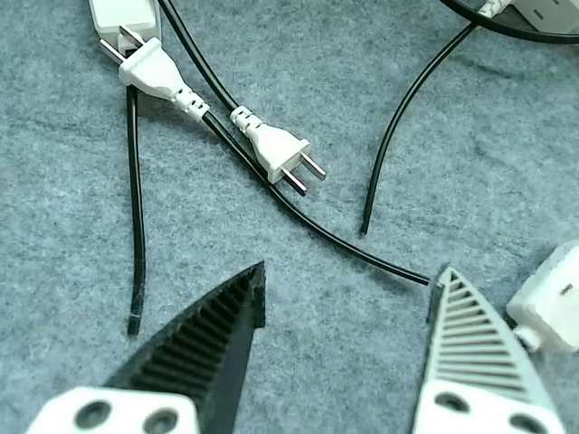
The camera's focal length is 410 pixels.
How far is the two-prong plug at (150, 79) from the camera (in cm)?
18.2
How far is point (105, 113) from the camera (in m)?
0.194
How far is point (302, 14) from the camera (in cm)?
21.8
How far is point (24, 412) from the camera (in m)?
0.161
